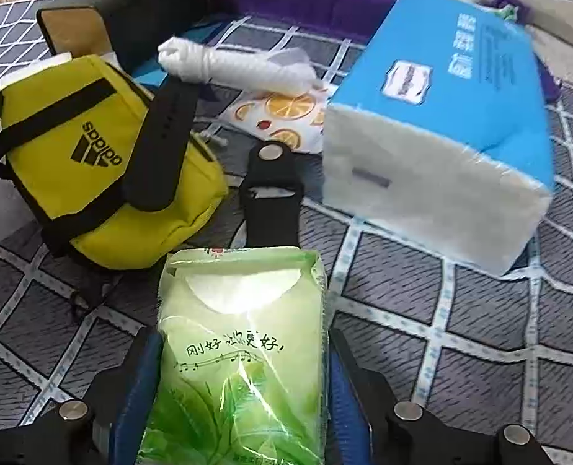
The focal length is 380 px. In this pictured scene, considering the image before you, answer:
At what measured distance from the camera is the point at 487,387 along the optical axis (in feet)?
0.387

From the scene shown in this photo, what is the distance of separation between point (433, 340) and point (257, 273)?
7.1 centimetres

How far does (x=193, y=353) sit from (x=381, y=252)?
8.5cm

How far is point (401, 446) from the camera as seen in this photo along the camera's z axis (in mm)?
68

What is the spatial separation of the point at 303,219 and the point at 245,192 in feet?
0.094

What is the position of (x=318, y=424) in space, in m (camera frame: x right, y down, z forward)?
(0.010, 0.050, 0.092)

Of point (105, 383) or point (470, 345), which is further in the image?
point (470, 345)

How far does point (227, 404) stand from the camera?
0.095 m

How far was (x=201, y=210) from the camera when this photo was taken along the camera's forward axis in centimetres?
15.2

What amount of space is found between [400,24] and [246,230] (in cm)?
12.7

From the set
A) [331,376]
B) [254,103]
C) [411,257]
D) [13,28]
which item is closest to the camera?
[331,376]

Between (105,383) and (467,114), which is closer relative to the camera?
(105,383)

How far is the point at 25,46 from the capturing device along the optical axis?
0.941 ft

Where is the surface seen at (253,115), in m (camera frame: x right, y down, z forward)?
(-0.017, -0.064, 0.201)

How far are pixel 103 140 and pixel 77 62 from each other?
0.045m

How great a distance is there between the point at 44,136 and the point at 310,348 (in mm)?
131

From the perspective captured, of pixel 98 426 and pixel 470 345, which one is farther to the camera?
pixel 470 345

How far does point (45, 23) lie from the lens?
0.209 m

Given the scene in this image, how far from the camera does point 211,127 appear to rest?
0.643 feet

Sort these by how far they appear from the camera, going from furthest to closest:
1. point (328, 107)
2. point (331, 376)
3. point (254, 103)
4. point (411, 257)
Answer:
1. point (254, 103)
2. point (411, 257)
3. point (328, 107)
4. point (331, 376)

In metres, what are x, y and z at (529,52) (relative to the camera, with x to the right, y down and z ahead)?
(0.133, -0.095, 0.157)

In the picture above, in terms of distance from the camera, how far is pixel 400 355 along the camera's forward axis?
129mm

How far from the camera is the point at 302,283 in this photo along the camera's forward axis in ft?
0.370
